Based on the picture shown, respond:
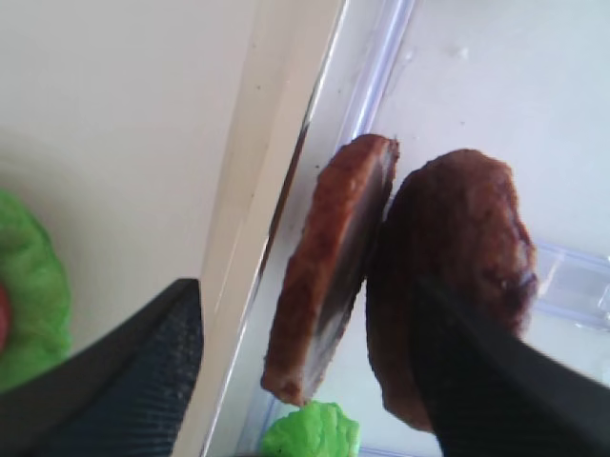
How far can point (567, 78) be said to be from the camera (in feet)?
0.645

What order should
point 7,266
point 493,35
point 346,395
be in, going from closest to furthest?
point 7,266 < point 493,35 < point 346,395

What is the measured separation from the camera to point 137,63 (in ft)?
0.574

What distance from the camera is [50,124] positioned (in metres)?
0.177

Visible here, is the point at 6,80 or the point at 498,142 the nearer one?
the point at 6,80

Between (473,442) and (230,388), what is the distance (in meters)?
0.159

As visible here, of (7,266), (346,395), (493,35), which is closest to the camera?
(7,266)

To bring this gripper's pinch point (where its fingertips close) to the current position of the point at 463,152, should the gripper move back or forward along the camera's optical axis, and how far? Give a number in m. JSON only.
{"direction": "forward", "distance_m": 0.027}

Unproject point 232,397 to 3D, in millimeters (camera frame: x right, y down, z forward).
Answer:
(-36, 88, 223)

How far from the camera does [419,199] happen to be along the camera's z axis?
0.525 ft

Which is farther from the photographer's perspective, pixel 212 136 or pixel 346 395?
pixel 346 395

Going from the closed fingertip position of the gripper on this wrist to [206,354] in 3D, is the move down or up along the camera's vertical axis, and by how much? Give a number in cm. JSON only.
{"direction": "down", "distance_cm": 3.9}

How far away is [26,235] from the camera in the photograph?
0.167 metres

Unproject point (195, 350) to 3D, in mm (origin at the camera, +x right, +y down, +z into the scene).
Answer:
(-27, 34, 114)

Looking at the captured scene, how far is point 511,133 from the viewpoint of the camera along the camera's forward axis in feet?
0.660

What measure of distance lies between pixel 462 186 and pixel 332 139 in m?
0.072

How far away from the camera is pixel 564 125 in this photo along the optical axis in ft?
0.663

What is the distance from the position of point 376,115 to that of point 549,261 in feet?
0.355

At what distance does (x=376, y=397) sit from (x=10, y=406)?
0.638ft

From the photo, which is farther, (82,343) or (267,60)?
(82,343)

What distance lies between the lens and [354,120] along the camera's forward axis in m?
0.193

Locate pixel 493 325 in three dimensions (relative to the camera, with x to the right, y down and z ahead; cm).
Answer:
(3.7, 2.2, 9.3)

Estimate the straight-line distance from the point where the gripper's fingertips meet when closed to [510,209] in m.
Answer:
0.060

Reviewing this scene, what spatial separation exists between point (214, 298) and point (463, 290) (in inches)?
4.63

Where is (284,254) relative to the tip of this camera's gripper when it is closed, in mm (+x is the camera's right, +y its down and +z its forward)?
(-10, -7, 84)

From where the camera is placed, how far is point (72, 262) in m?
0.193
